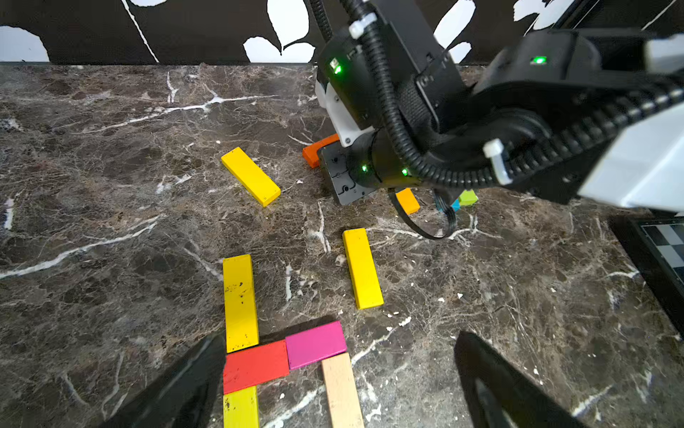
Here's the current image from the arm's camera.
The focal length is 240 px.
fingertips to the yellow block at (x=241, y=165), forward component along the approach axis only?
Answer:
Still 25.7 centimetres.
Give the lateral move that would center the gripper on the red bar at (x=257, y=364).
Answer:
Looks like 7.5 centimetres to the left.
to reach the pink bar at (x=317, y=344) the gripper should move how much each direction in its frame
Answer:
1.9 centimetres to the left, 14.2 centimetres down and 10.0 centimetres forward to get there.
